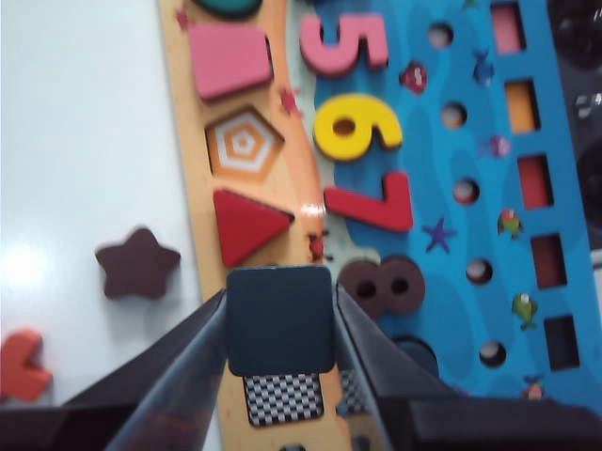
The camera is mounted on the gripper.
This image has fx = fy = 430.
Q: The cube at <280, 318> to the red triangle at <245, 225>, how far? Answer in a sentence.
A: From the cube at <280, 318> to the red triangle at <245, 225> it is 2.6in.
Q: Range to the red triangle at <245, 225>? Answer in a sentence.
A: The range from the camera to the red triangle at <245, 225> is 7.0in.
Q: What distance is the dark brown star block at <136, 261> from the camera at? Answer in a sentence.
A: The dark brown star block at <136, 261> is at a depth of 6.8in.
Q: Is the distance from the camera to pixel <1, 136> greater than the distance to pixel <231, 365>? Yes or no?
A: Yes
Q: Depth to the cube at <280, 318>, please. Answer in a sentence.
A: Seen from the camera, the cube at <280, 318> lies at a depth of 4.7in.
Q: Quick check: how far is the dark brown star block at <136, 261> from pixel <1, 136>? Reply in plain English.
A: Straight-line distance, the dark brown star block at <136, 261> to pixel <1, 136>: 2.8in.
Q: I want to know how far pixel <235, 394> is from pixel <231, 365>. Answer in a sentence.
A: Measured point to point, pixel <235, 394> and pixel <231, 365> are 2.8in apart.
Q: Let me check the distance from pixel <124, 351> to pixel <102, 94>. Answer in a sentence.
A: The estimated distance from pixel <102, 94> to pixel <124, 351> is 4.2in.
